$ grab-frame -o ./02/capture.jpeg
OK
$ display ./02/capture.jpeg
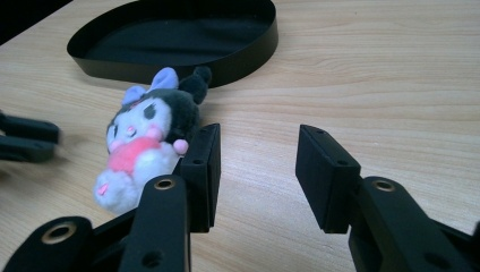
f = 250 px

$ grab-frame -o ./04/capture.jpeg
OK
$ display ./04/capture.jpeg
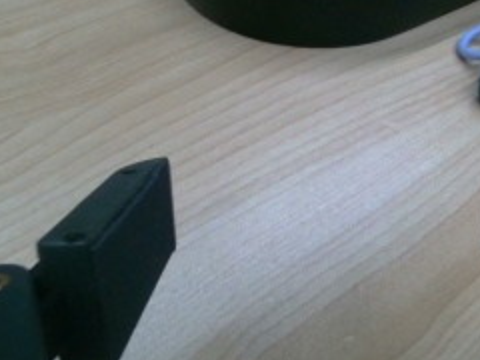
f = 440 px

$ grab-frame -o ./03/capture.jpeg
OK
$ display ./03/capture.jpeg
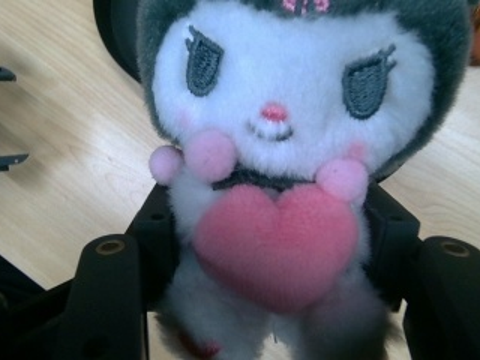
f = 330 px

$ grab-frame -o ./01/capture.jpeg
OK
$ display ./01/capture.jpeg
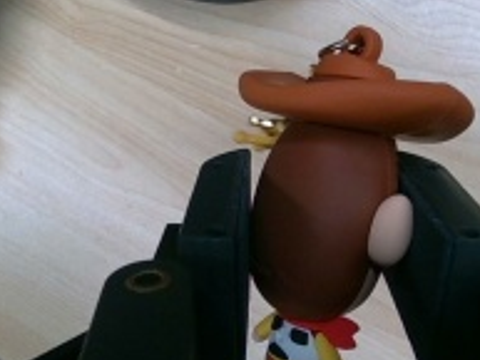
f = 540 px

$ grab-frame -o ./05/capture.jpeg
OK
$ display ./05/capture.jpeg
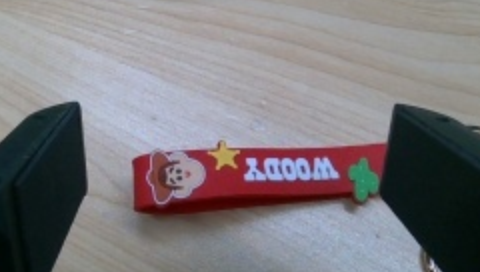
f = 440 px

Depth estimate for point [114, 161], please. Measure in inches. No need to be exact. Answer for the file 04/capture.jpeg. 6
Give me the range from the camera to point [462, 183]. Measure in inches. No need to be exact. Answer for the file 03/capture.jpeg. 11
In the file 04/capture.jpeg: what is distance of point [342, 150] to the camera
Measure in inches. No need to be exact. 6
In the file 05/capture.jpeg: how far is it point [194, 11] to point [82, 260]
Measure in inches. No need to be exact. 4
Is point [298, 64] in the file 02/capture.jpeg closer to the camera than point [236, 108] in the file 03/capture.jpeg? no
